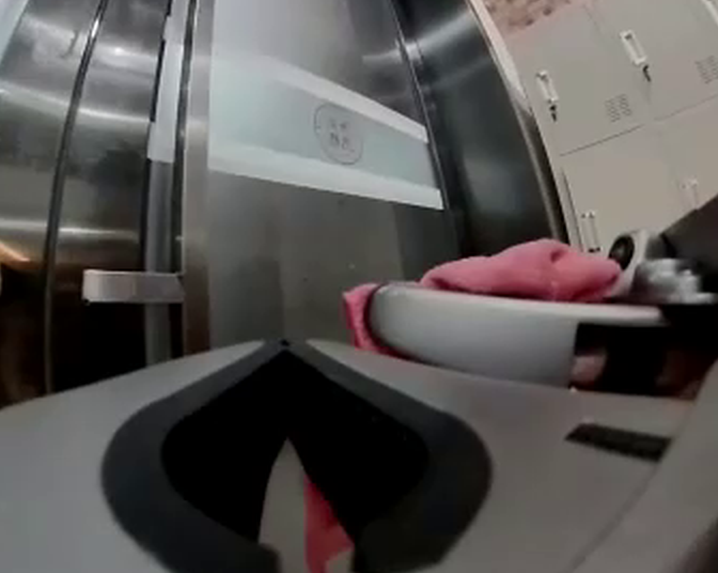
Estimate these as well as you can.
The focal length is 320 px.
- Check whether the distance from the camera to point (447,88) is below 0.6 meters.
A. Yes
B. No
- B.
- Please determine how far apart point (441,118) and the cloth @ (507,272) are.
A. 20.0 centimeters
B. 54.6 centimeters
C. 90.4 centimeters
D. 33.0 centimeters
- C.
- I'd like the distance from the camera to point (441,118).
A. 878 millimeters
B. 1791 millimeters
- A.
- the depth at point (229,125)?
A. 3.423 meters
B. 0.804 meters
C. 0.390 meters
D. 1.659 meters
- C.
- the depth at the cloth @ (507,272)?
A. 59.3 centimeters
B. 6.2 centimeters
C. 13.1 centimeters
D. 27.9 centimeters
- C.
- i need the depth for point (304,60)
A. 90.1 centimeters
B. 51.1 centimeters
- B.
